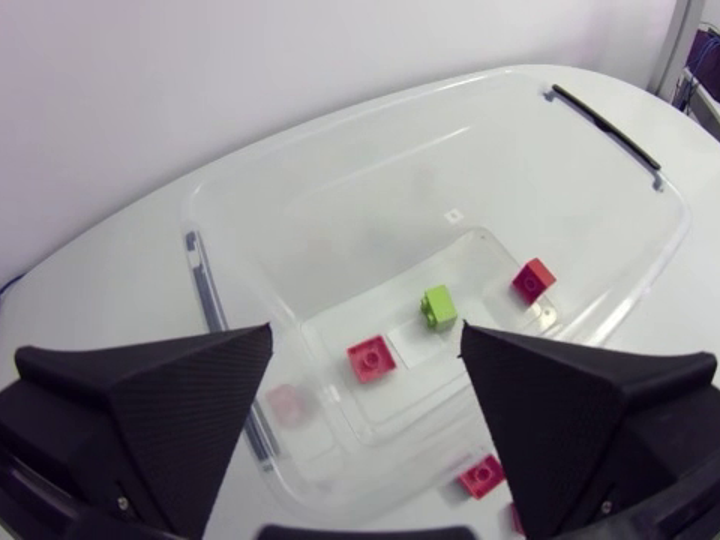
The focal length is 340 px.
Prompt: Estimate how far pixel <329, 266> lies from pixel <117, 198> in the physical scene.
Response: The Euclidean distance from pixel <117, 198> to pixel <329, 266> measures 15.5 inches.

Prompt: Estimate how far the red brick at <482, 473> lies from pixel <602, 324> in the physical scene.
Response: The Euclidean distance from pixel <602, 324> to the red brick at <482, 473> measures 6.8 inches.

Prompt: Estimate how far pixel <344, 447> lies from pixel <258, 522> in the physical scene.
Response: The Euclidean distance from pixel <258, 522> to pixel <344, 447> measures 4.2 inches.

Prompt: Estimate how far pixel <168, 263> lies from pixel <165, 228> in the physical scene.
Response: The Euclidean distance from pixel <165, 228> to pixel <168, 263> measures 2.4 inches.

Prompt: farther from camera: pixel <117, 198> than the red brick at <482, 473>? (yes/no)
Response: yes

